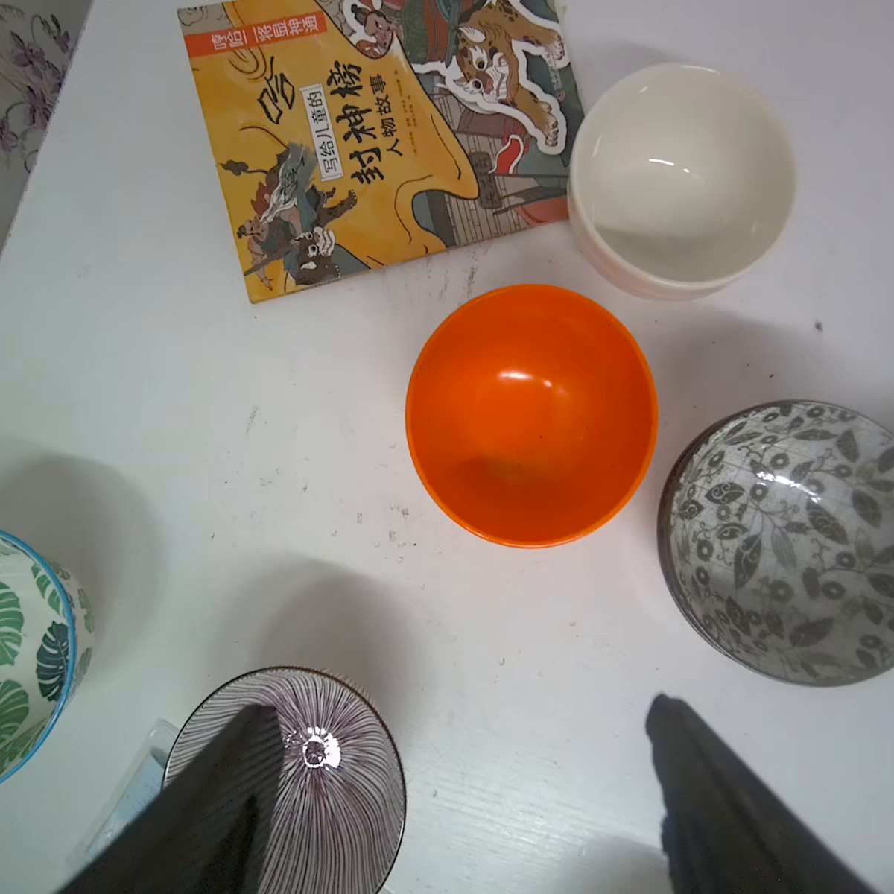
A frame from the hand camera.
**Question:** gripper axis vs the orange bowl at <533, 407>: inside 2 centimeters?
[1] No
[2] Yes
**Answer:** [1]

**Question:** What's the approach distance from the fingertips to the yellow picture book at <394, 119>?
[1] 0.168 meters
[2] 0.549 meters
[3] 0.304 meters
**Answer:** [3]

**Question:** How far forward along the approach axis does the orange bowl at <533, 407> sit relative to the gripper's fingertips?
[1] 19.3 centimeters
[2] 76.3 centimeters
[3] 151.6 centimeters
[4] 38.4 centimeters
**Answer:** [1]

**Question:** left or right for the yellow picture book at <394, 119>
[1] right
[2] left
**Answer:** [2]

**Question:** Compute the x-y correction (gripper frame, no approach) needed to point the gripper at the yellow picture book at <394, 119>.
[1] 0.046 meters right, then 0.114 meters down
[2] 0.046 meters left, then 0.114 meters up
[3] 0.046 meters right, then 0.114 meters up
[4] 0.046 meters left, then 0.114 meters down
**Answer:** [2]

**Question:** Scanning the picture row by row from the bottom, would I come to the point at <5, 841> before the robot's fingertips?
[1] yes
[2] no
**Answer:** [1]

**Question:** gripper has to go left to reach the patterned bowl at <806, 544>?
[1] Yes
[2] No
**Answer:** [2]

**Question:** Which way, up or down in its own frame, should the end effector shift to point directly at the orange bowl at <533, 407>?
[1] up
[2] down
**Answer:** [2]

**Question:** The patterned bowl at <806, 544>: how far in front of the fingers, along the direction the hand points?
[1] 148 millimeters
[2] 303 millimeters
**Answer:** [1]

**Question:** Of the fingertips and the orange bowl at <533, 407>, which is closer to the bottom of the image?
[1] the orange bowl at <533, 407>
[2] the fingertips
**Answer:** [2]

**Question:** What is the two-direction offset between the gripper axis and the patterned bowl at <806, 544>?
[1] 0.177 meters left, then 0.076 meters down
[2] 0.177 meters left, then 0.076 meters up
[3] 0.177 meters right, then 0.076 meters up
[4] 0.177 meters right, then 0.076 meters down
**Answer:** [4]

